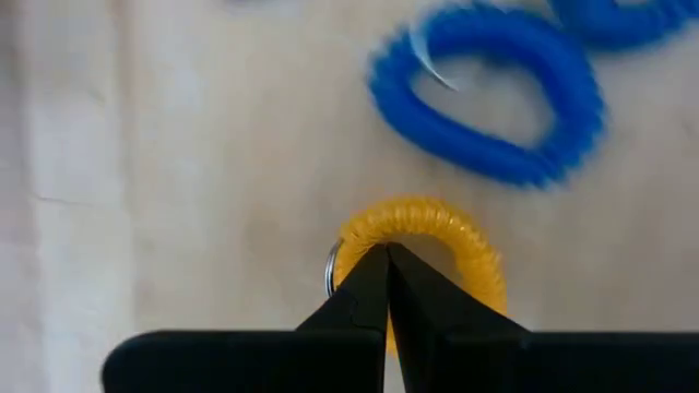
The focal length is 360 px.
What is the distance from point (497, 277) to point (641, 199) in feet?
0.129

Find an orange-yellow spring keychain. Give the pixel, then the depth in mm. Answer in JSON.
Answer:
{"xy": [459, 246], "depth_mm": 93}

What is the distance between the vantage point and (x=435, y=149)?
0.293ft

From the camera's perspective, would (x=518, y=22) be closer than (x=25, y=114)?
Yes

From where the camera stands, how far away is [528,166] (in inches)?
3.42

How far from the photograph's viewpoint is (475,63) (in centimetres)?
8.5

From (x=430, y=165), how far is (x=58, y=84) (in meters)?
0.114

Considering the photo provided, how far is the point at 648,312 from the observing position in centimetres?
9.2

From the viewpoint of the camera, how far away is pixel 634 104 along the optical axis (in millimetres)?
81

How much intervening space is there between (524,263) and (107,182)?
128 millimetres

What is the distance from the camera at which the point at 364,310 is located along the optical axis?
0.213 feet

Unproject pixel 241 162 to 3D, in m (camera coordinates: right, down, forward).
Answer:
(-0.032, -0.010, 0.102)

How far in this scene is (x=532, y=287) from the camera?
0.314 ft

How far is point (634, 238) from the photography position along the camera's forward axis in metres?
0.088

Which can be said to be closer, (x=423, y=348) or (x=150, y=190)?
(x=423, y=348)

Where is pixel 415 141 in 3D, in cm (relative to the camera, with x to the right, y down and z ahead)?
(1.6, -1.4, 9.0)

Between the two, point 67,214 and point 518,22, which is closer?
point 518,22

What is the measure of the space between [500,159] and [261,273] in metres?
0.076
